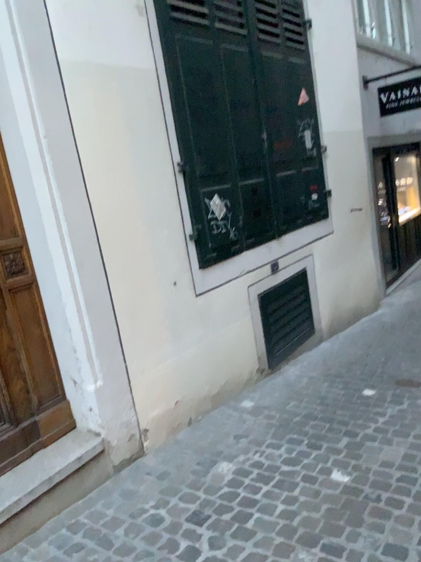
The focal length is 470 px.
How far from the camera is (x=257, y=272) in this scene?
3.65 m

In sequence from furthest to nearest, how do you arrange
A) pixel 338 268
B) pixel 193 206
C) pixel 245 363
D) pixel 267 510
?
pixel 338 268 > pixel 245 363 > pixel 193 206 > pixel 267 510

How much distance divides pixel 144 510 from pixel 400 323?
359 cm

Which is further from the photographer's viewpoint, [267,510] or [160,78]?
[160,78]

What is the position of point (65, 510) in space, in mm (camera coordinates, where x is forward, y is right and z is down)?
(2194, -680, 1075)

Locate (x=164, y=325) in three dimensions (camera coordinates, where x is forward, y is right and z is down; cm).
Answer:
(280, -28, 27)

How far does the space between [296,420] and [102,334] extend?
53.3 inches

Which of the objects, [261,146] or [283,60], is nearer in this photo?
[261,146]

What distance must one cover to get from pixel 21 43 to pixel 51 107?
0.30m

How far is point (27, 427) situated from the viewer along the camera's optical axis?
7.55 feet

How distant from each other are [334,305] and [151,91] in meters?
2.97

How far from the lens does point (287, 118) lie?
4.07 m

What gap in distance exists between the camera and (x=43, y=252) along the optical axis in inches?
92.1

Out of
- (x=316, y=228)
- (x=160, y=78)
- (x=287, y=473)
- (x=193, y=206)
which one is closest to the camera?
(x=287, y=473)

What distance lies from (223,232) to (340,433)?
1.51 metres

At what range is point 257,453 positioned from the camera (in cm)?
257

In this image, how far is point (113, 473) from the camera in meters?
2.46

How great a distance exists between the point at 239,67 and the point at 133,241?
1.73 metres

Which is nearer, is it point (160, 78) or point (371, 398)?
point (160, 78)

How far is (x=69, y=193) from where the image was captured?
228 cm

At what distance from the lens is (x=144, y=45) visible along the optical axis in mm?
2693

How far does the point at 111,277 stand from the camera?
248cm

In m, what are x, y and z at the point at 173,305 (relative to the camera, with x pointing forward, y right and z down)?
(2.87, -0.23, 0.15)
